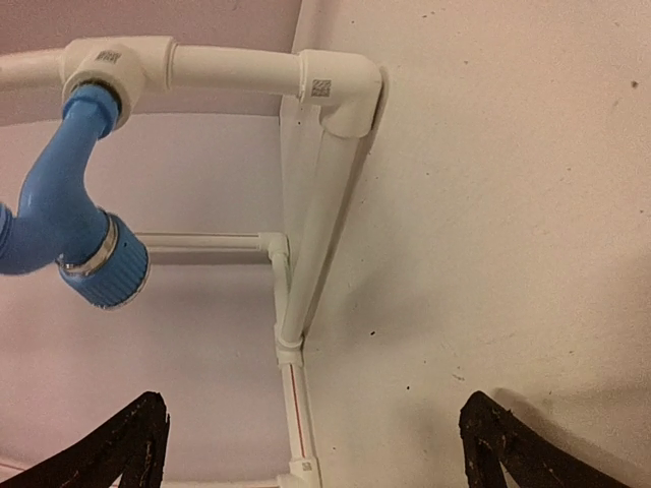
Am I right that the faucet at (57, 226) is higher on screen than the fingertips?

Yes.

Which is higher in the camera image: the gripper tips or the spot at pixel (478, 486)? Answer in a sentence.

In the camera image, the gripper tips appear higher than the spot at pixel (478, 486).

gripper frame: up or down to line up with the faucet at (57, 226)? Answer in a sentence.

In the tool frame, pointing straight at the faucet at (57, 226) requires the gripper to move up.

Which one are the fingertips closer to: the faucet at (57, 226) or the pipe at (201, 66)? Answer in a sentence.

If you compare the faucet at (57, 226) and the pipe at (201, 66), the one nearest the gripper jaws is the faucet.

